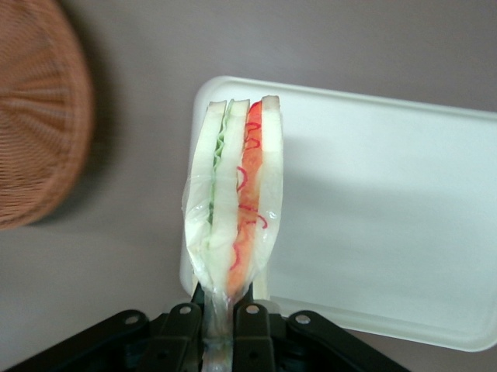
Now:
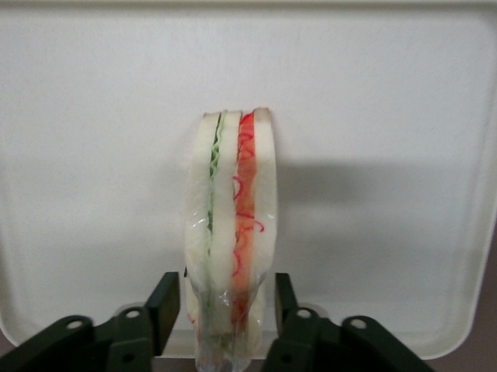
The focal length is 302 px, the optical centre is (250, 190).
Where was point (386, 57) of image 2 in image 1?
[475, 146]
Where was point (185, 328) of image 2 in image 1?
[298, 299]
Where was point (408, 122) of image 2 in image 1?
[482, 188]
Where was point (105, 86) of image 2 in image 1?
[289, 136]
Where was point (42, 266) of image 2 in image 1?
hidden
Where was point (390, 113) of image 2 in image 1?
[471, 181]
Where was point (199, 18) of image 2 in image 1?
[359, 105]
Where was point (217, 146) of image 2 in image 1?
moved
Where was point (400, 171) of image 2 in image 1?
[470, 219]
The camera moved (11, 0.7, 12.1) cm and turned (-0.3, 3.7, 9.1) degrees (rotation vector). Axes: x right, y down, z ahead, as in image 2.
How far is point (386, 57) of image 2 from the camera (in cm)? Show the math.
Match in image 1: (475, 146)
Lens distortion: small
Without the rotation = (475, 146) rotated by (0.3, -3.7, -9.1) degrees = (437, 114)
Disparity in y = 114 - 57 = 57 px
Pixels from centre = 114 - 190 = -76 px
Depth = (focal length × move down - pixels from centre × move ahead) / disparity = (302 × 0.7 - (-76) × 12.1) / 57 = (211.4 - (-919.6)) / 57 = 1131 / 57 = 19.8 cm
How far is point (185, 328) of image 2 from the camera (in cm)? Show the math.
Match in image 1: (298, 299)
Lens distortion: small
Without the rotation = (298, 299) rotated by (0.3, -3.7, -9.1) degrees = (294, 289)
Disparity in x = 294 - 185 = 109 px
Pixels from centre = 294 - 250 = 44 px
Depth = (focal length × move right - pixels from centre × move ahead) / disparity = (302 × 11 - 44 × 12.1) / 109 = (3322 - 532.4) / 109 = 2789.6 / 109 = 25.6 cm
